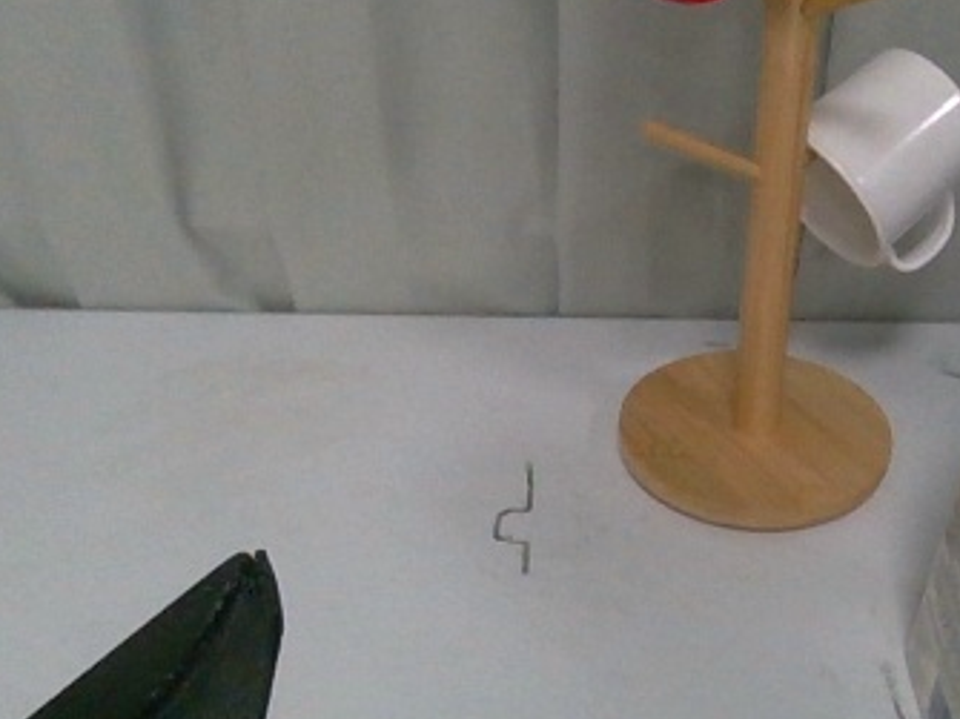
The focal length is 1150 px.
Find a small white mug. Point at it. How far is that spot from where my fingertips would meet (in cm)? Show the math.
Where the fingertips would meet: at (721, 565), depth: about 10.2 cm
Small white mug: at (892, 136), depth: about 45.4 cm
Forward = object depth - fingertip depth = 45.4 - 10.2 = 35.2 cm
Right of the fingertips: about 9.9 cm
Down from the fingertips: about -9.6 cm
Total distance = sqrt(forward^2 + right^2 + down^2) = sqrt(35.2^2 + 9.9^2 + (-9.6)^2) = 37.8 cm
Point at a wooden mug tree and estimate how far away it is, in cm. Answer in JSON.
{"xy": [752, 436], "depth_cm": 51.6}
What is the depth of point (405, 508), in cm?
49.5
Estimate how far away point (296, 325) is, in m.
0.623
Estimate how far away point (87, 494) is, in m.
0.501
